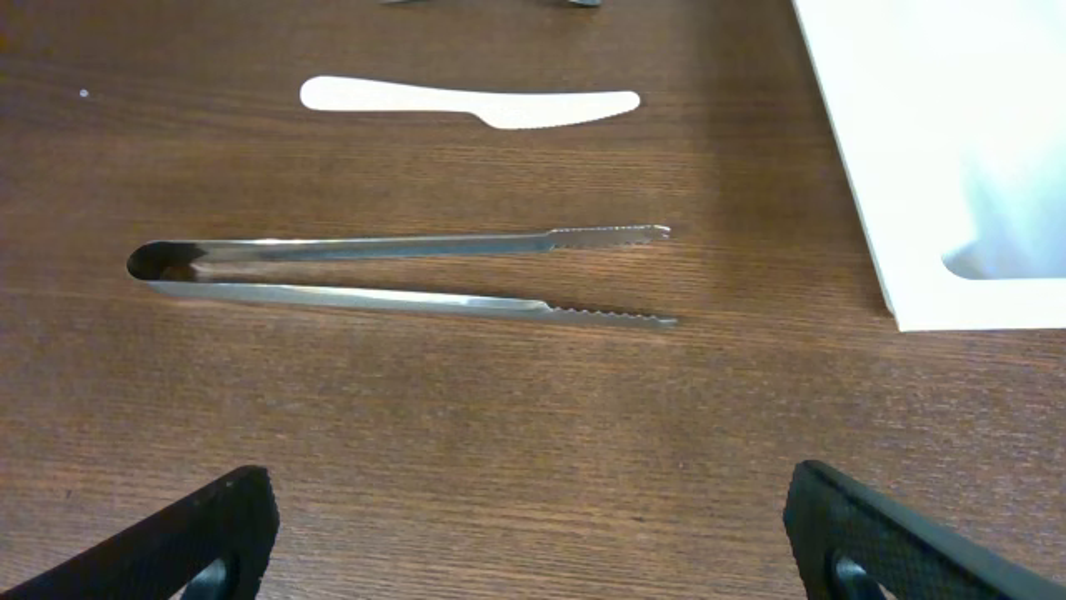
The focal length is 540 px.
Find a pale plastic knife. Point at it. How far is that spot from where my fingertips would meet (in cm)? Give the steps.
Where the fingertips would meet: at (530, 493), depth ~ 9.5 cm
Pale plastic knife: at (512, 110), depth ~ 26.7 cm
Forward = object depth - fingertip depth = 26.7 - 9.5 = 17.2 cm
Right of the fingertips ~ -1.1 cm
Down from the fingertips ~ -12.8 cm
Straight-line distance = sqrt(forward**2 + right**2 + down**2) = sqrt(17.2**2 + (-1.1)**2 + (-12.8)**2) = 21.5 cm
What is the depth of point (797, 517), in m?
0.09
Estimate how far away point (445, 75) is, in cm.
28.3
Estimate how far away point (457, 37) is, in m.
0.30
